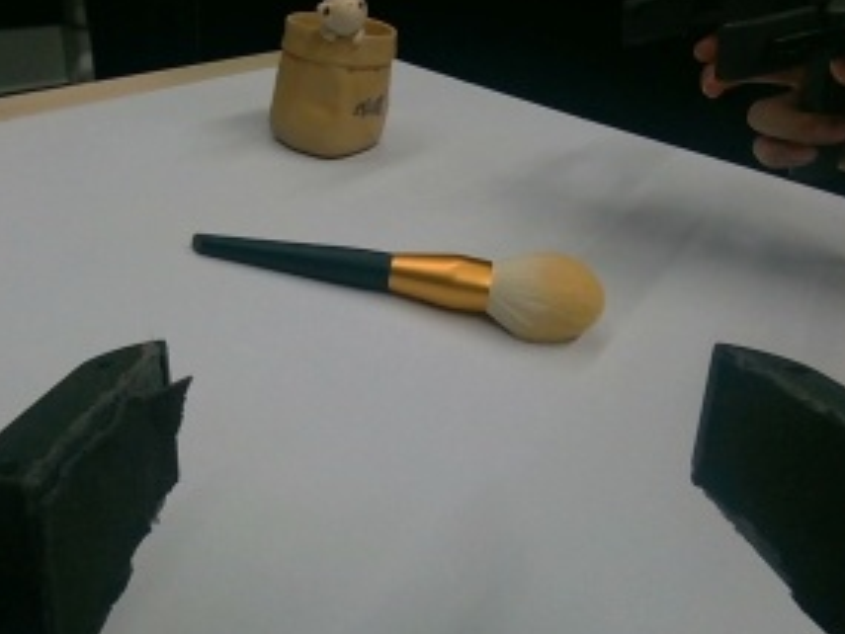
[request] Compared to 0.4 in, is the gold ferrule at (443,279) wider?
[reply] Yep
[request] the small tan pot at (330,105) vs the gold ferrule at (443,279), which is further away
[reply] small tan pot
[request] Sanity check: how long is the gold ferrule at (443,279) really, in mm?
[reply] 46
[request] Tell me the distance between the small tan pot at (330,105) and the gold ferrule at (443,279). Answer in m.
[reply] 0.177
